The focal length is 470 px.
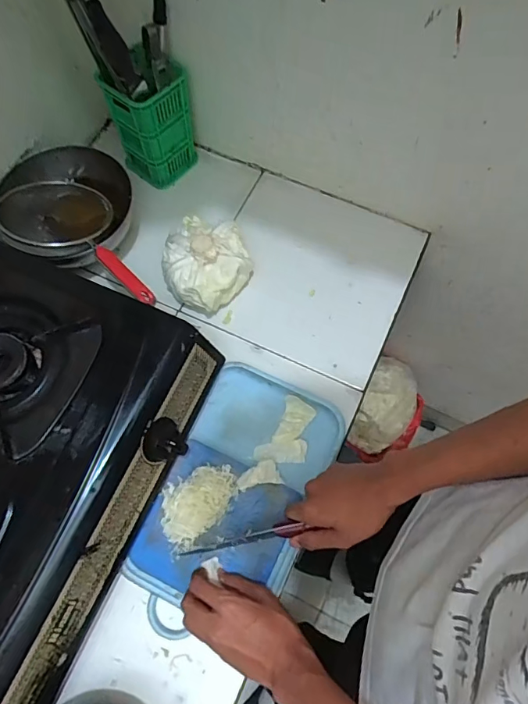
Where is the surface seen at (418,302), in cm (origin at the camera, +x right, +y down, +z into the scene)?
(31.1, -10.0, 95.2)

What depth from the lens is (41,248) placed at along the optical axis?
0.65 meters

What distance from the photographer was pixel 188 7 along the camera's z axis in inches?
24.77

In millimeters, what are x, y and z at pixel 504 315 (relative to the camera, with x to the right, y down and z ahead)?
(444, -67, 869)

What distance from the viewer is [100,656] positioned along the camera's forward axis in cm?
55.6

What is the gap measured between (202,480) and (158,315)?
214 mm

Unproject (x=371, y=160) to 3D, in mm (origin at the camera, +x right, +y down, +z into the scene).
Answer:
(162, -290, 714)

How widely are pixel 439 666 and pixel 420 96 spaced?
2.038 feet

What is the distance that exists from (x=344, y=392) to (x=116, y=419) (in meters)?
0.32

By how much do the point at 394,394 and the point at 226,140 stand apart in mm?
640

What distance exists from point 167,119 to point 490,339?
0.73m

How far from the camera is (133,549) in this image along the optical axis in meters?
0.57

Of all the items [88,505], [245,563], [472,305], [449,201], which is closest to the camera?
[88,505]

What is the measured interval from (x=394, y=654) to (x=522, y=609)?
16.2 cm

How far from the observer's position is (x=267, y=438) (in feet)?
2.12

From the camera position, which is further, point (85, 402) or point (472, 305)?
point (472, 305)

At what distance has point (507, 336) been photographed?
3.027 feet

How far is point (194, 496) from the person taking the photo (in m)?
0.58

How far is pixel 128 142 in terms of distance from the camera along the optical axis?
765 mm

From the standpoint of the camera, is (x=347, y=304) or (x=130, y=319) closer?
(x=130, y=319)

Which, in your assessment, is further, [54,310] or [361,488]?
[54,310]

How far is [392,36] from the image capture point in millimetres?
551

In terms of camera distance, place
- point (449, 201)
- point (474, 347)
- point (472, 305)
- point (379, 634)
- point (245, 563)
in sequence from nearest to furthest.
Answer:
point (379, 634), point (245, 563), point (449, 201), point (472, 305), point (474, 347)
